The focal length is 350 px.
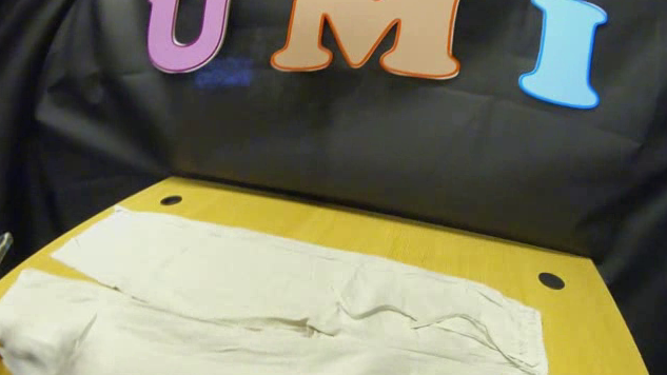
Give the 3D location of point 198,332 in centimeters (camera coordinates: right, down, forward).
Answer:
(-17.7, 18.8, 35.9)

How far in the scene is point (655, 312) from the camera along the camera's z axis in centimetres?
45.0

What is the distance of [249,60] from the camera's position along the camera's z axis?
614 millimetres

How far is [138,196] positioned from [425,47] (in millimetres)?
723

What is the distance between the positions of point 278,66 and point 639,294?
38.58 inches

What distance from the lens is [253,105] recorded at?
0.657 meters

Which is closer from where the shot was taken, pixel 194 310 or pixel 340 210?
pixel 194 310

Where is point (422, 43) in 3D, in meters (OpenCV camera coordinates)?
(0.135, -0.292, 0.528)

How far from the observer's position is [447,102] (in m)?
0.561

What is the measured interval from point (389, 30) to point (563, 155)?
16.17 inches

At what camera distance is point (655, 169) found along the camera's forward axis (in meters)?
0.454

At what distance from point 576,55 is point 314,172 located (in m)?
0.572

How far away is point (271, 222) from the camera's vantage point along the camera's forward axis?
65.6cm

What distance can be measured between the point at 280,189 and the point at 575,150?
24.22 inches

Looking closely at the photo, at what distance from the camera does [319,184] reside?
70.1 cm

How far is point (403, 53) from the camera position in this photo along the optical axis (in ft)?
1.785

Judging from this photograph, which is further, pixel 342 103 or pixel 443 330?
pixel 342 103

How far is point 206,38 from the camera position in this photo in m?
0.601

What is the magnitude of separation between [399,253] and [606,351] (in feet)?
1.315

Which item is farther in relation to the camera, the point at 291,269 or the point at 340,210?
the point at 340,210

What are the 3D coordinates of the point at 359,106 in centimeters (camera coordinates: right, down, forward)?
(4.3, -17.0, 60.7)
